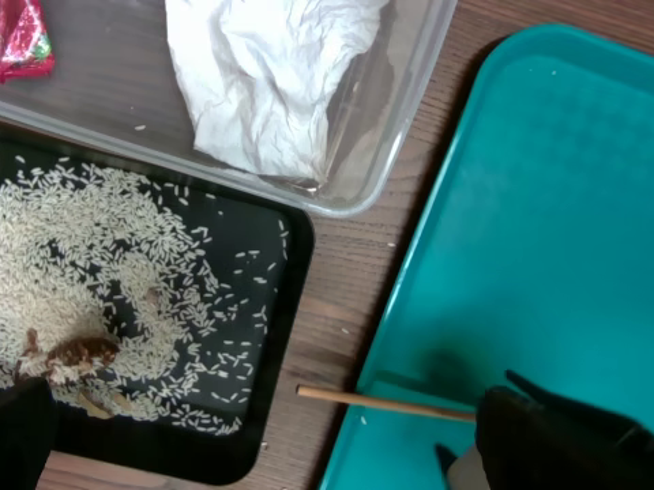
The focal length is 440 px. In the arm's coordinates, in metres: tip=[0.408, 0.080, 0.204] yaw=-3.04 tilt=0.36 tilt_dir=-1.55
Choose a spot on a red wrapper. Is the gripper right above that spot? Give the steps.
Red wrapper: pixel (8, 48)
Spot straight below the gripper: (257, 267)
Gap right in the picture: about -0.149 m
Gap up in the picture: about 0.134 m
Picture right, in the arm's axes = (cos(yaw), sin(yaw)) = (cos(-3.04), sin(-3.04)) = (-0.995, -0.101)
Picture up, in the arm's axes = (-sin(yaw), cos(yaw)) = (0.101, -0.995)
Move = gap right * picture right + gap up * picture up = -0.149 * (-0.995, -0.101) + 0.134 * (0.101, -0.995) = (0.162, -0.118) m
Target = tip + move = (0.408, 0.080) + (0.162, -0.118) = (0.570, -0.038) m
Length of the move = sqrt(0.162^2 + (-0.118)^2) = 0.200 m
Lined up (within 0.02 m)? 0.200 >= 0.02, so no
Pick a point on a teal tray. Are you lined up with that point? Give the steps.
Teal tray: pixel (549, 285)
Spot straight below the gripper: (257, 267)
Gap right in the picture: about 0.205 m
Gap up in the picture: about -0.011 m
Picture right, in the arm's axes = (cos(yaw), sin(yaw)) = (cos(-3.04), sin(-3.04)) = (-0.995, -0.101)
Picture up, in the arm's axes = (-sin(yaw), cos(yaw)) = (0.101, -0.995)
Move = gap right * picture right + gap up * picture up = 0.205 * (-0.995, -0.101) + (-0.011) * (0.101, -0.995) = (-0.205, -0.010) m
Target = tip + move = (0.408, 0.080) + (-0.205, -0.010) = (0.203, 0.070) m
Length of the move = sqrt((-0.205)^2 + (-0.010)^2) = 0.205 m
Lined up (within 0.02 m)? 0.205 >= 0.02, so no
